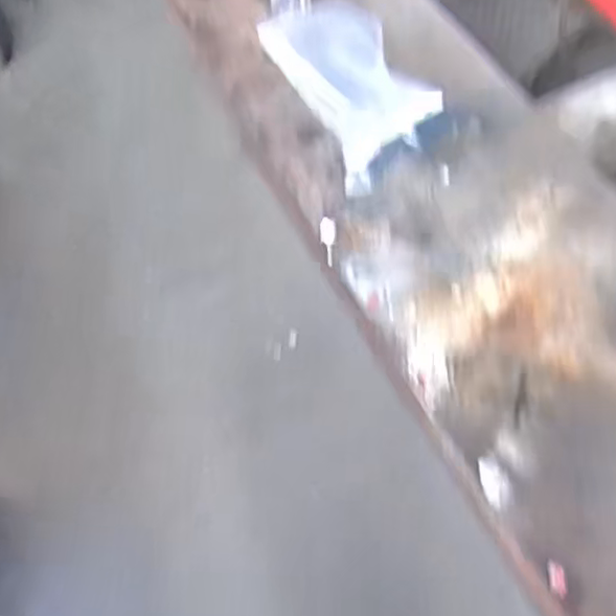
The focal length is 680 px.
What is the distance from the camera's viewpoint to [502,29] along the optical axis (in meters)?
2.29

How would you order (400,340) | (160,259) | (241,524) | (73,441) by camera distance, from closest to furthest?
(400,340)
(241,524)
(73,441)
(160,259)

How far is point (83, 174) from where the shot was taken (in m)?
2.00

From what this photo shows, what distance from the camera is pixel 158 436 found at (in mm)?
1577

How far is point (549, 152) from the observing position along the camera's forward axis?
123.6 centimetres

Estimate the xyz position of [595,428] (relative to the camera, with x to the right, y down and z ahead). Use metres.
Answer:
(0.402, 0.168, 0.935)

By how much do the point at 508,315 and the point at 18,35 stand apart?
223.7 cm

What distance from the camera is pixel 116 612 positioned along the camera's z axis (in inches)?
58.78

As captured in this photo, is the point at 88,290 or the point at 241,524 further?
the point at 88,290

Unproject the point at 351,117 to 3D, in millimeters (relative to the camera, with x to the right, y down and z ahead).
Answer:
(82, -352, 1276)

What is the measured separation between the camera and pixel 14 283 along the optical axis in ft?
6.12

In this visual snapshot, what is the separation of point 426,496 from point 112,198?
3.841ft

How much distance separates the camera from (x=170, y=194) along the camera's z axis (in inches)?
73.69

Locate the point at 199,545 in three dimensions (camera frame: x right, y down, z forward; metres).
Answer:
(-0.233, 0.510, 1.462)

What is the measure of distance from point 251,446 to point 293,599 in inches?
14.02

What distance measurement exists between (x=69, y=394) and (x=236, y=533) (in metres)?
0.56

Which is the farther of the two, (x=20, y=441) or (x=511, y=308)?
(x=20, y=441)

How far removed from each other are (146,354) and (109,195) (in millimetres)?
519

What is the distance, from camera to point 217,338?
5.559 ft

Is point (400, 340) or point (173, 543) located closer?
point (400, 340)

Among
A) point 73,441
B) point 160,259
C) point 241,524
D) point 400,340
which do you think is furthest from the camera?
point 160,259

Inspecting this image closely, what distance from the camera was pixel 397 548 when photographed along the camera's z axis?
1.41 m

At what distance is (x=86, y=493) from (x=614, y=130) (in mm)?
1369
